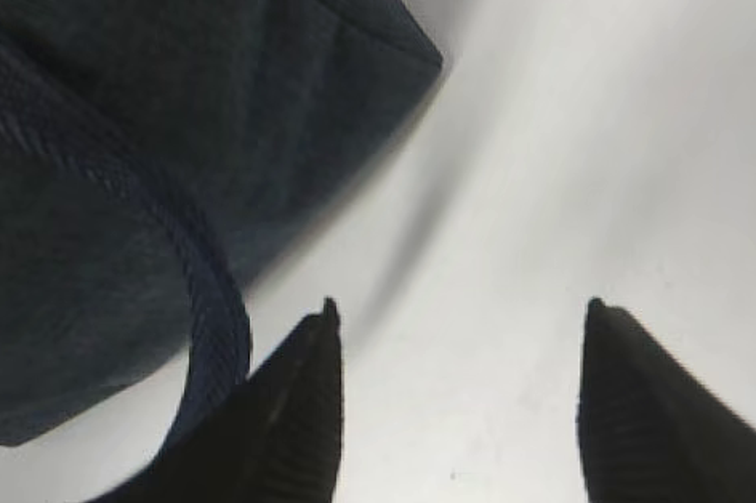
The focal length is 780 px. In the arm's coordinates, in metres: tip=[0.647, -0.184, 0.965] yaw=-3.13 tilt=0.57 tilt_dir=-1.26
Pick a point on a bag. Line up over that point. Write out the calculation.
Bag: pixel (112, 87)
Going straight down, the gripper lands at: (537, 323)
Error right in the picture ≈ -0.071 m
Error up in the picture ≈ 0.051 m
Picture right, in the arm's axes = (cos(yaw), sin(yaw)) = (cos(-3.13), sin(-3.13)) = (-1.000, -0.012)
Picture up, in the arm's axes = (-sin(yaw), cos(yaw)) = (0.012, -1.000)
Move = error right × picture right + error up × picture up = -0.071 × (-1.000, -0.012) + 0.051 × (0.012, -1.000) = (0.072, -0.050) m
New position = tip + move = (0.647, -0.184) + (0.072, -0.050) = (0.719, -0.234) m
Length of the move = √(0.072² + (-0.050)²) = 0.088 m
Already lined up (within 0.02 m)? 0.088 ≥ 0.02, so no
